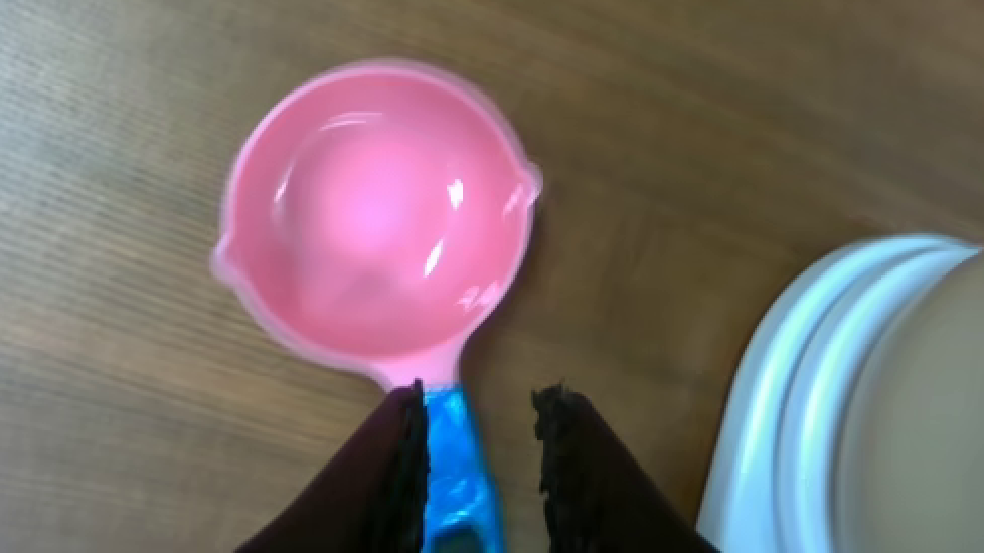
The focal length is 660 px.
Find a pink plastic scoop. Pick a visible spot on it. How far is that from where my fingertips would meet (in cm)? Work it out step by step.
Where the fingertips would meet: pixel (490, 424), depth ≈ 9.5 cm
Pink plastic scoop: pixel (385, 179), depth ≈ 17.1 cm
Forward = object depth − fingertip depth = 17.1 − 9.5 = 7.6 cm
Right of the fingertips ≈ -2.8 cm
Down from the fingertips ≈ -3.7 cm
Total distance = √(forward² + right² + down²) = √(7.6² + (-2.8)² + (-3.7)²) = 8.9 cm
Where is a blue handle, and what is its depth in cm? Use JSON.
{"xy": [461, 509], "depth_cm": 17.0}
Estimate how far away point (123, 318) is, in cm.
17.0
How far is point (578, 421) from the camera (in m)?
0.081
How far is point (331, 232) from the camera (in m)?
0.169
